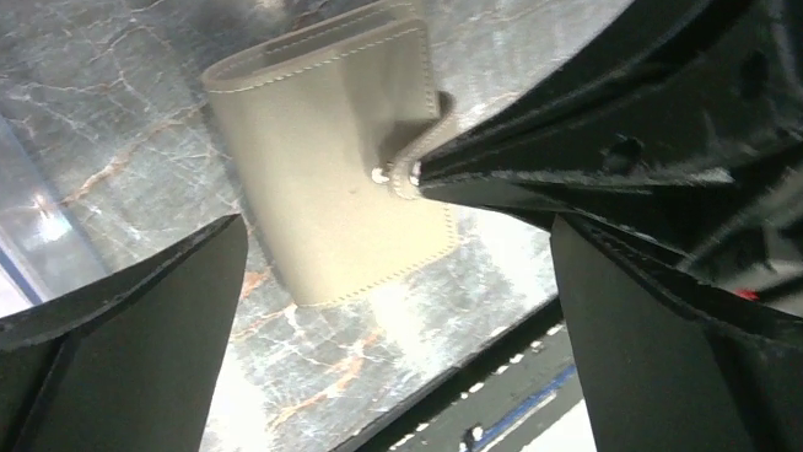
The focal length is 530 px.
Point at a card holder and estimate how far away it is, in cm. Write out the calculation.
Pixel: (329, 105)
Edges: (244, 193), (451, 117)
Apparent span = sqrt((451 - 244)^2 + (193 - 117)^2) = 221 px
True span ≈ 8.0 cm
Distance = focal length * true span / apparent span = 530 * 8.0 / 221 = 19.2 cm
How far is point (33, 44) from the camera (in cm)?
14.0
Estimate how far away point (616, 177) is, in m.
0.111
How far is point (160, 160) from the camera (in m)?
0.171
